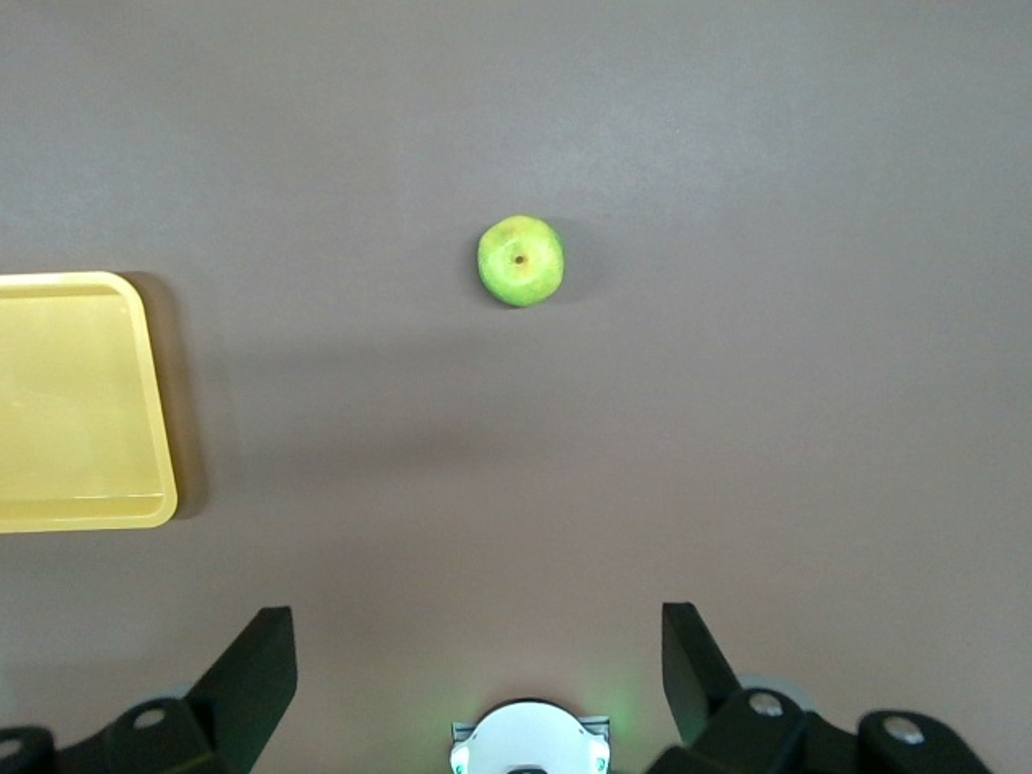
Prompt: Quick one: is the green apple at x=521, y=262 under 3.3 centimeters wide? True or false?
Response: false

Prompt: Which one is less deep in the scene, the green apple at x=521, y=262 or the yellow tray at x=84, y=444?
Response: the green apple

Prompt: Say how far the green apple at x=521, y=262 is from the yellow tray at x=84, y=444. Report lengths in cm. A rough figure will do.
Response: 50 centimeters

